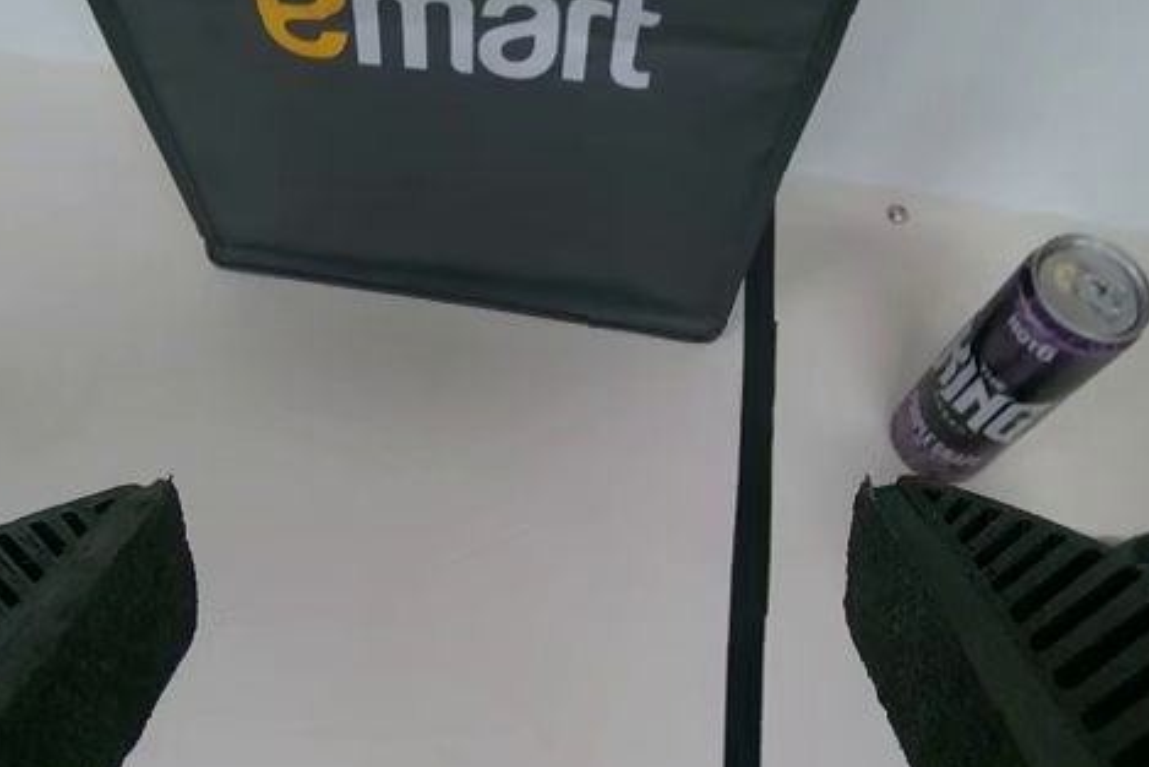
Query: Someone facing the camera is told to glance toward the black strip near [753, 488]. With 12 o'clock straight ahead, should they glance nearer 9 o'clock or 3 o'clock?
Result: 9 o'clock
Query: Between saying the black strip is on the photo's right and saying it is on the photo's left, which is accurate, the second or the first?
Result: The first
